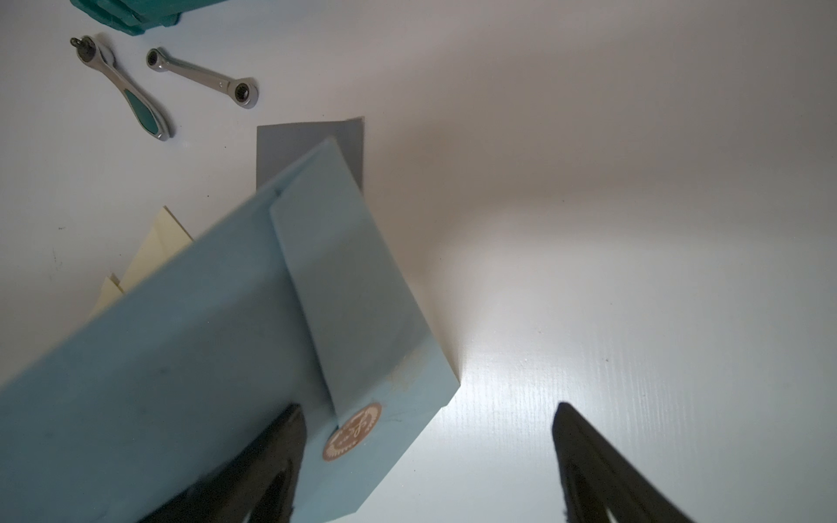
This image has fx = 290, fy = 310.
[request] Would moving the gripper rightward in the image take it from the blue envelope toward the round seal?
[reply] yes
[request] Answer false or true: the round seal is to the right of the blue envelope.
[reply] true
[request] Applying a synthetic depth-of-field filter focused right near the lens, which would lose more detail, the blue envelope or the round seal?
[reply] the round seal
